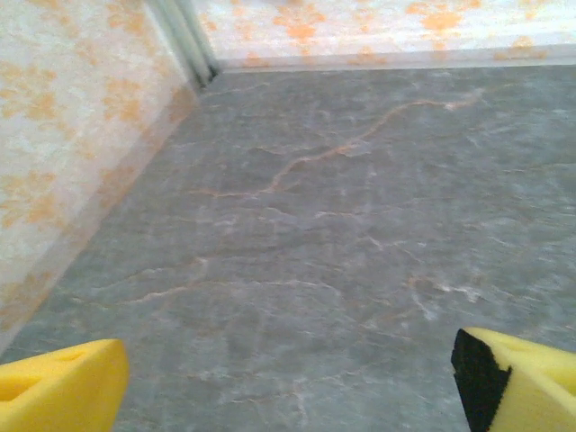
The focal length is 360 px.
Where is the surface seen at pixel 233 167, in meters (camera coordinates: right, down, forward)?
(-0.044, -0.044, 0.315)

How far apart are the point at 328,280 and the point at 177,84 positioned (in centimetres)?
35.3

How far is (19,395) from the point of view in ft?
0.233

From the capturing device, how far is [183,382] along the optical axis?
0.209 m

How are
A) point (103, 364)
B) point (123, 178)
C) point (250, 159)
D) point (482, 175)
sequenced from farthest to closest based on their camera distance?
point (123, 178) → point (250, 159) → point (482, 175) → point (103, 364)

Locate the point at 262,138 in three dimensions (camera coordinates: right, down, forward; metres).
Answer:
(-0.020, -0.073, 0.330)

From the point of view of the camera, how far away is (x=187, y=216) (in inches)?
11.58

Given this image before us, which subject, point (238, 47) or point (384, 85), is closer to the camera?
point (384, 85)

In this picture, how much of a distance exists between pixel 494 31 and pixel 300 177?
0.224m

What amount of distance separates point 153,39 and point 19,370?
1.385 ft

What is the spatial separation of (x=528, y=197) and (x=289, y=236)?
0.156m

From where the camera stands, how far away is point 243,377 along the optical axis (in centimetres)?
20.1

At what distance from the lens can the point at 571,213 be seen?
20.7cm

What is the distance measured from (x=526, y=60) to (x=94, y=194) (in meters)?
0.431

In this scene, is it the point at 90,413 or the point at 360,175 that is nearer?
the point at 90,413

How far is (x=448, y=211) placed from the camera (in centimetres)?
23.0

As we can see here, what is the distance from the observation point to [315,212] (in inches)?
10.20

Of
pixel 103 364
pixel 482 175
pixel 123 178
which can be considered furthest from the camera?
pixel 123 178

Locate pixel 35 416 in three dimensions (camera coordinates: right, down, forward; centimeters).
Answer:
(-4.7, 3.8, 6.7)

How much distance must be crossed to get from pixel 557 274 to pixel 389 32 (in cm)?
27.3

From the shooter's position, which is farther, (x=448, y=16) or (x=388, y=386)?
(x=448, y=16)

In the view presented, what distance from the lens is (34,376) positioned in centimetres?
7.4

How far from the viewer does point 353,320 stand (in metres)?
0.204
